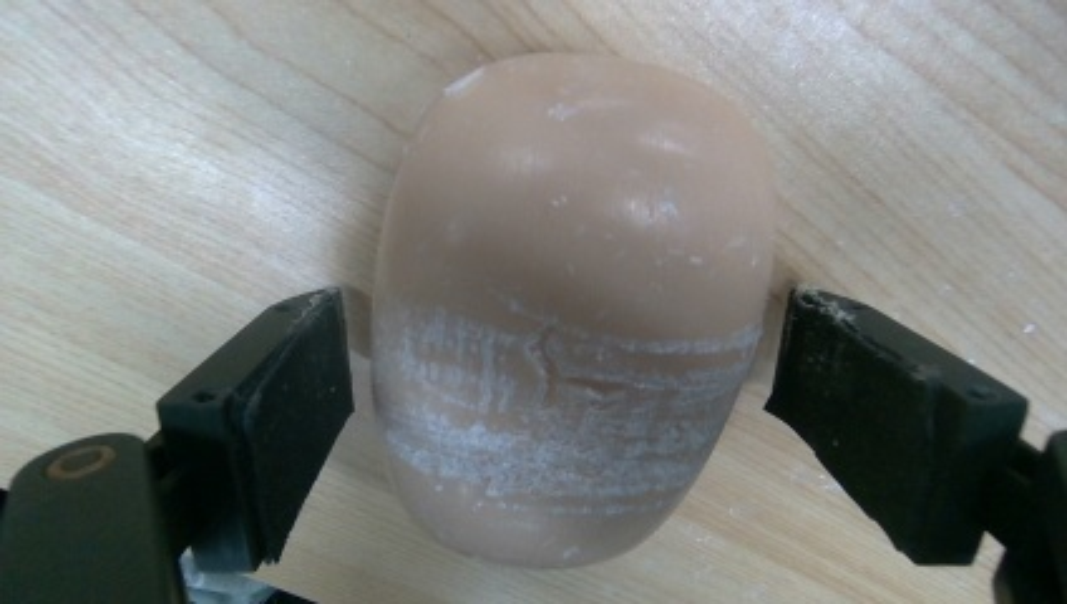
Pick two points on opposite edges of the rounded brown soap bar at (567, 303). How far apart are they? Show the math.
Actual size ~ 7.7 cm
Endpoints: (524, 565), (608, 58)
Size in pixels = sqrt((608 - 524)**2 + (565 - 58)**2) = 514 px
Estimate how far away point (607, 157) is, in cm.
6.6
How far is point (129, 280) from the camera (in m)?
0.100
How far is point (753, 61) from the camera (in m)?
0.080
